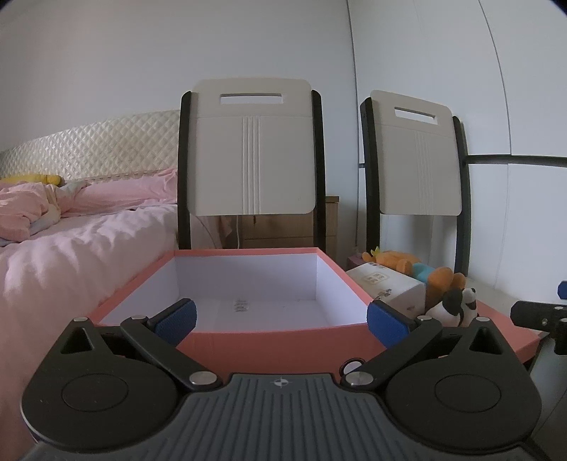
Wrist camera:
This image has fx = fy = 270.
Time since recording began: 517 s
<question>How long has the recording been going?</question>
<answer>517 seconds</answer>
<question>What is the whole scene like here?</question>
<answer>It looks like a bedroom, with a bed in pink covers on the left and smooth white panels on the right. An open pinkish-red box with a white inside sits in the middle, with soft toys beside it and two pale panels with black side rails standing behind. Black gripper parts fill the bottom of the view.</answer>
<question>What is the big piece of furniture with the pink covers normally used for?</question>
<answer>Sleeping</answer>
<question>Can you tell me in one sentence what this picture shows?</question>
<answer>A black gripper is in front of an open pinkish-red box with a white inside, in a room with a bed and some soft toys.</answer>
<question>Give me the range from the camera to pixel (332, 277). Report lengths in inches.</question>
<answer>~16.8 in</answer>
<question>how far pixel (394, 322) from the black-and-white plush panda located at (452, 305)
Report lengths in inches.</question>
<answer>~10.8 in</answer>
